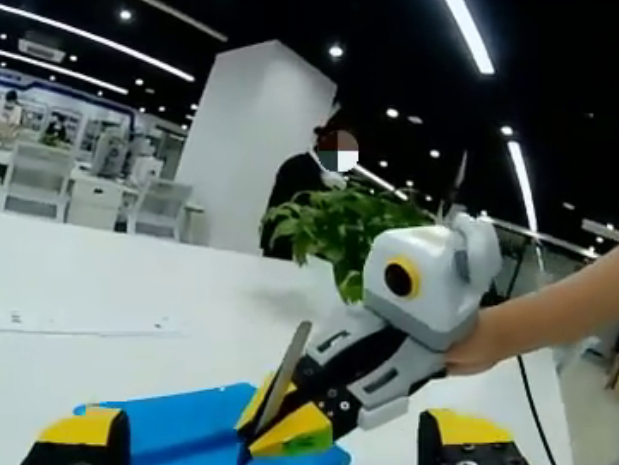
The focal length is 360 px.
What is the distance between the camera and pixel column 84, row 210?
a: 2.22 m
b: 0.63 m
c: 0.33 m
d: 1.18 m

a

Pixel column 26, row 232 to pixel column 84, row 210, how far?
a: 1.88 m
b: 3.07 m

a

Is pixel column 330, row 433 more remote from the camera than pixel column 196, row 153?
a: No
b: Yes

a

I want to know how far pixel column 307, row 282 is from the camera.
a: 0.78 m
b: 1.85 m
c: 1.20 m
d: 0.51 m

c

Pixel column 55, row 102 — depth?
a: 4.53 m
b: 8.89 m
c: 17.48 m

a

